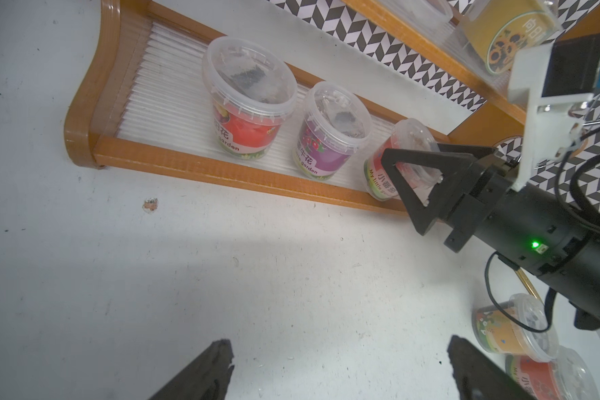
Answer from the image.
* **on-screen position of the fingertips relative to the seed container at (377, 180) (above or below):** Below.
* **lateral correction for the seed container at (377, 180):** Right.
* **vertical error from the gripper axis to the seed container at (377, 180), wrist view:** 5 mm up.
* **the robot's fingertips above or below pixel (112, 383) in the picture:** Above.
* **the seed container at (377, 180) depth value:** 260 mm.
